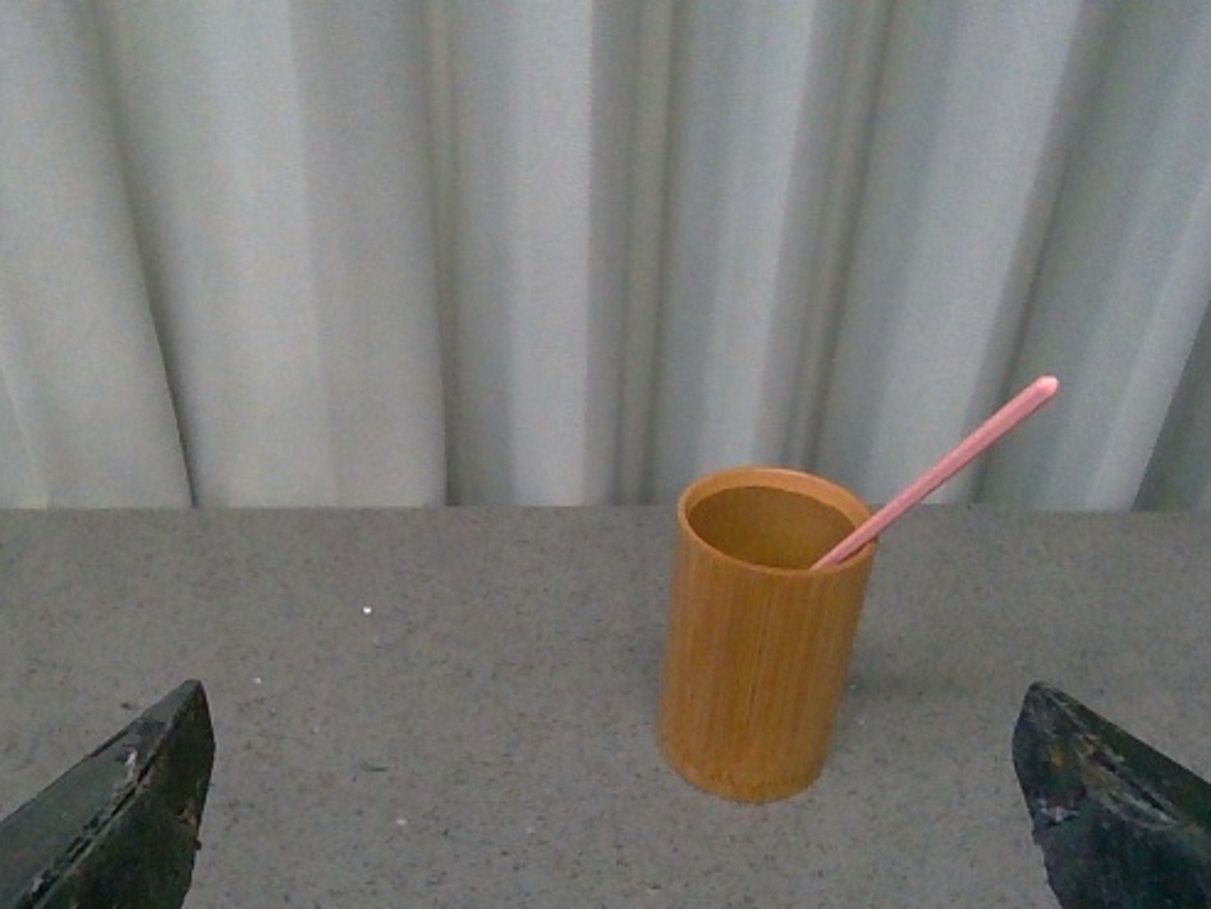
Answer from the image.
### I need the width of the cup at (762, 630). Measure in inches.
2.9 in.

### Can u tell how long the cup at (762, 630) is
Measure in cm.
14.9 cm.

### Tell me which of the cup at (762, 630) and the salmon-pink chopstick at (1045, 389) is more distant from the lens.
The cup.

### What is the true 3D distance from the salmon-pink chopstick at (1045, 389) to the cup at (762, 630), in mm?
134 mm.

